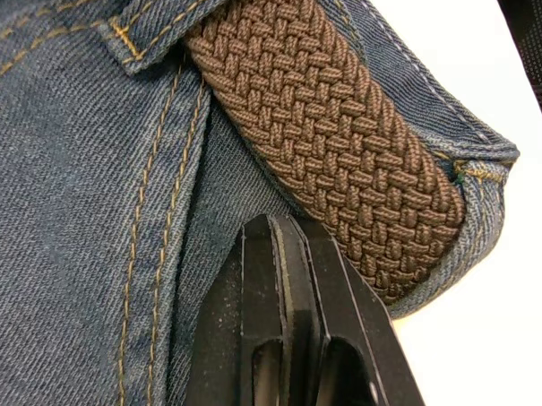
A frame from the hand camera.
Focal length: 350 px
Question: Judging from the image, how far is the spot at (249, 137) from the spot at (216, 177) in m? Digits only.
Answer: 0.015

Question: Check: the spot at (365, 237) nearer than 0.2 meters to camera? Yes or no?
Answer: Yes

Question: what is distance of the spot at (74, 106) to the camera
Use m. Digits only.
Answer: 0.082

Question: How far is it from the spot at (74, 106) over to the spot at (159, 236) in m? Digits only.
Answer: 0.037

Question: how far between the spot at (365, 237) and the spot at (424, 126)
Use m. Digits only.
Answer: 0.037

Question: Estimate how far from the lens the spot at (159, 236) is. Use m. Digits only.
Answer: 0.081

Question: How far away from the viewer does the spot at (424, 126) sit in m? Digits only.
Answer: 0.098

